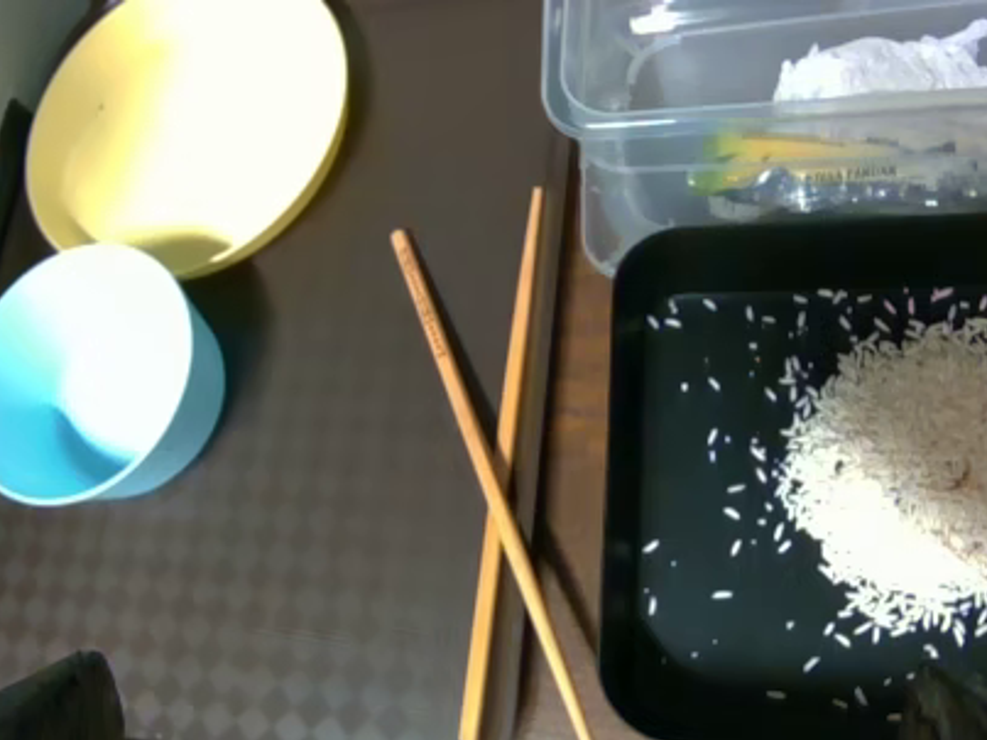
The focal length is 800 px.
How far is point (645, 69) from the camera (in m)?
0.365
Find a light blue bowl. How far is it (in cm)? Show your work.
Location: (91, 400)
Endpoints: (14, 284), (154, 488)
Apparent span = √((154 − 14)² + (488 − 284)²) = 247 px
Real span ≈ 11.6 cm
Depth = focal length × real span / apparent span = 800 × 11.6 / 247 = 37.6 cm
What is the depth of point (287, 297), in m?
0.381
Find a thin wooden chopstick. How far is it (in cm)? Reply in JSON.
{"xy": [466, 417], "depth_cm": 33.5}
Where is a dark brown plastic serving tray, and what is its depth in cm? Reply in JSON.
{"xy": [711, 684], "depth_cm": 29.5}
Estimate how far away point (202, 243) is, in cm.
39.9
